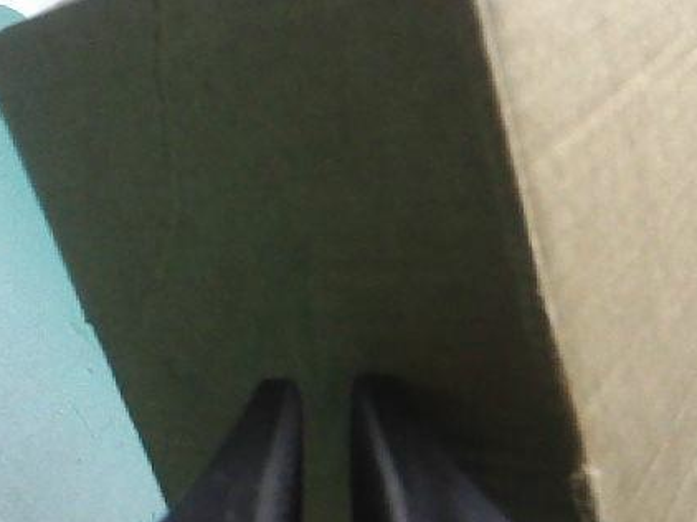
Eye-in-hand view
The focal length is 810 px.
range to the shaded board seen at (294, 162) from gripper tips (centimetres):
4.1
